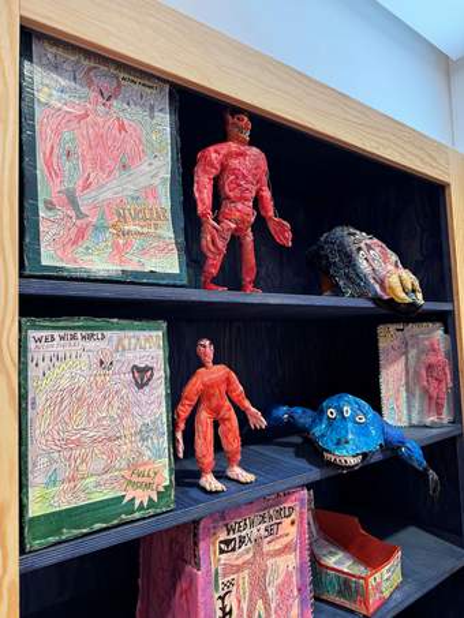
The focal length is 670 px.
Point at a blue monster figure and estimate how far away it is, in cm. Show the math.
Pixel: (351, 434)
Edge pixels: (274, 407), (437, 476)
Span in pixels = sqrt((437 - 274)**2 + (476 - 407)**2) = 177 px
True span ~ 35.9 cm
Depth = focal length * true span / span in pixels = 670 * 35.9 / 177 = 135.9 cm
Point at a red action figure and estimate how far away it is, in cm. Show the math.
Pixel: (235, 201)
Edge pixels: (234, 112), (243, 291)
Span in pixels = sqrt((243 - 234)**2 + (291 - 112)**2) = 179 px
True span ~ 33.2 cm
Depth = focal length * true span / span in pixels = 670 * 33.2 / 179 = 124.3 cm
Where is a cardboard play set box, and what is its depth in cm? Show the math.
Pixel: (231, 564)
Edge pixels: (141, 587), (306, 546)
Span in pixels = sqrt((306 - 141)**2 + (587 - 546)**2) = 170 px
True span ~ 30.1 cm
Depth = focal length * true span / span in pixels = 670 * 30.1 / 170 = 118.6 cm
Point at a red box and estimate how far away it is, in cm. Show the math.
Pixel: (351, 562)
Edge pixels: (309, 510), (384, 602)
Span in pixels = sqrt((384 - 309)**2 + (602 - 510)**2) = 119 px
True span ~ 25.0 cm
Depth = focal length * true span / span in pixels = 670 * 25.0 / 119 = 140.8 cm
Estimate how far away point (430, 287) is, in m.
1.609
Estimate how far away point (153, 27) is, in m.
1.058
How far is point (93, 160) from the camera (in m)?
1.028
